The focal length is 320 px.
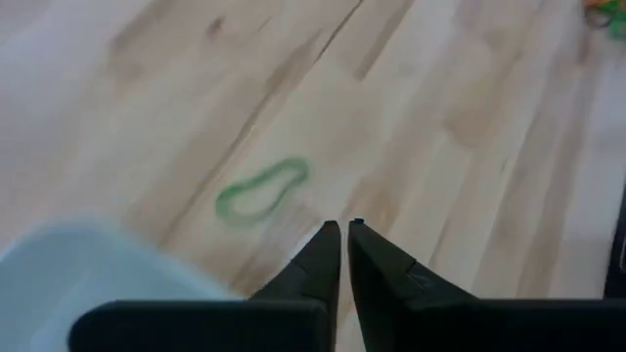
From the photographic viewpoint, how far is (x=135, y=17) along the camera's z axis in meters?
0.24

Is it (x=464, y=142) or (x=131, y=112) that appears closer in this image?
(x=131, y=112)

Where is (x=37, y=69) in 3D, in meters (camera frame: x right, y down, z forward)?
(-0.191, -0.075, 0.216)

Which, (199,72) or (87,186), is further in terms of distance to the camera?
(199,72)

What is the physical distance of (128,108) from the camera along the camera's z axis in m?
0.23

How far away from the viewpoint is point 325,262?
0.07 m

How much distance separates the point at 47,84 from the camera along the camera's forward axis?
0.22m

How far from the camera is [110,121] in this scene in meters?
0.22

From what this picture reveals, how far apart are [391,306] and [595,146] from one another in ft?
1.43

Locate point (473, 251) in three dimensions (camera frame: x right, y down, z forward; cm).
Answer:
(14.2, 6.5, 28.3)

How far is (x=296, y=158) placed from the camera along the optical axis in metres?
0.26

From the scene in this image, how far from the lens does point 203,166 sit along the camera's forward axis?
0.23m

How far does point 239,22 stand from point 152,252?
196 millimetres

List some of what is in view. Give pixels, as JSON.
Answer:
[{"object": "single green band", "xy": [261, 189]}]

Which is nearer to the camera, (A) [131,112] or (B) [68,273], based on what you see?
(B) [68,273]

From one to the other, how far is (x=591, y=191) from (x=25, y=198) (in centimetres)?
50.7

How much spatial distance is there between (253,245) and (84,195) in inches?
4.59

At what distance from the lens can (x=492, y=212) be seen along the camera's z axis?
29.9 cm
